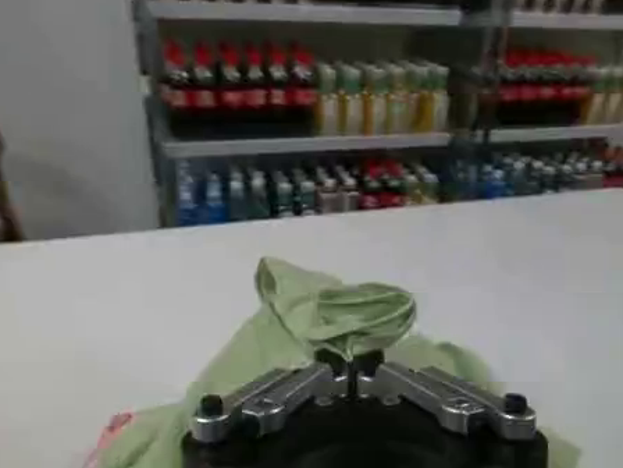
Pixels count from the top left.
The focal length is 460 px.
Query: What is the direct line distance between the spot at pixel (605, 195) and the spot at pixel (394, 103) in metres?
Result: 0.75
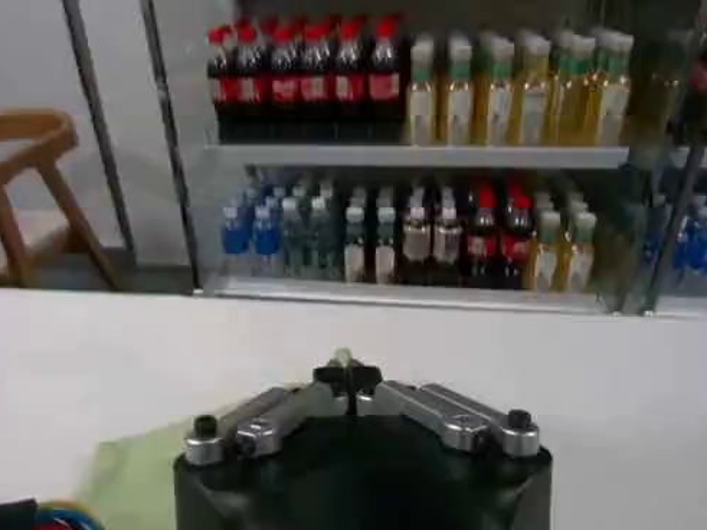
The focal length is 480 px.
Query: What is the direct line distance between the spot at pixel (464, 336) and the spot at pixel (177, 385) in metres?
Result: 0.19
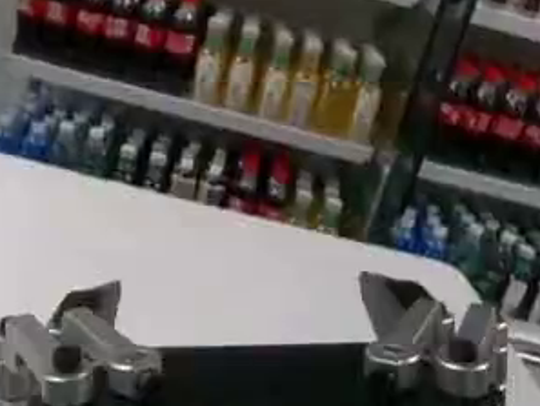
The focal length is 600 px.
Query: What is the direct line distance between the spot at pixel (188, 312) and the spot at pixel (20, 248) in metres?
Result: 0.15
